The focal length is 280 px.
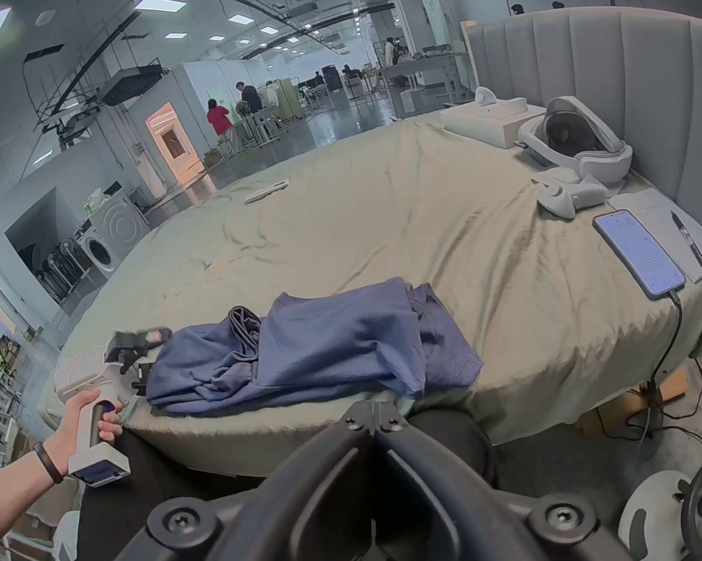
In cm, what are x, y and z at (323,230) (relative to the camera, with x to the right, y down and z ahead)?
(-5.4, -9.5, 52.6)

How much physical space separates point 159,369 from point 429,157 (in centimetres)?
70.7

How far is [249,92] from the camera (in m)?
5.402

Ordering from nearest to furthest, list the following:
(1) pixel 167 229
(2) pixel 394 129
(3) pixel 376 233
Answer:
1. (3) pixel 376 233
2. (2) pixel 394 129
3. (1) pixel 167 229

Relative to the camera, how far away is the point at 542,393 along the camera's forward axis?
21.7 centimetres

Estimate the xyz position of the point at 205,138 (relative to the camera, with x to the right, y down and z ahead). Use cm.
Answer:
(-387.9, -374.8, 611.9)

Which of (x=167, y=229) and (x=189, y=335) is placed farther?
(x=167, y=229)

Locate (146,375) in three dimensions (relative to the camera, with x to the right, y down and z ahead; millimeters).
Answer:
(-306, 137, 324)

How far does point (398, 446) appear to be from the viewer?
0.243ft

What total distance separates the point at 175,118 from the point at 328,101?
13.616ft

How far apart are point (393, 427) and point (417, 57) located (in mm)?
3695

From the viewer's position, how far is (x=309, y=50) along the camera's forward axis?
17.123 ft

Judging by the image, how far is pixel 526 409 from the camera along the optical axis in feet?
0.747

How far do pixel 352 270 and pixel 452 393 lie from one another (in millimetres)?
235

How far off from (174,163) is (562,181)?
8614 mm

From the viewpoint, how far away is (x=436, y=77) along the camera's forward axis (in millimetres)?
4521

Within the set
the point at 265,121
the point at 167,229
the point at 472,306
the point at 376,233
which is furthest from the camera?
the point at 265,121

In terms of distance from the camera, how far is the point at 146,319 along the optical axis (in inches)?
21.56

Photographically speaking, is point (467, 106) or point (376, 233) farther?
point (467, 106)

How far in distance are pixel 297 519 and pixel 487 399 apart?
23.4 cm

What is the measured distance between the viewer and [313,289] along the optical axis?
0.406m

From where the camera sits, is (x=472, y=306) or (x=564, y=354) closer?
(x=564, y=354)

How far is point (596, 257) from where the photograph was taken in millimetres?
262
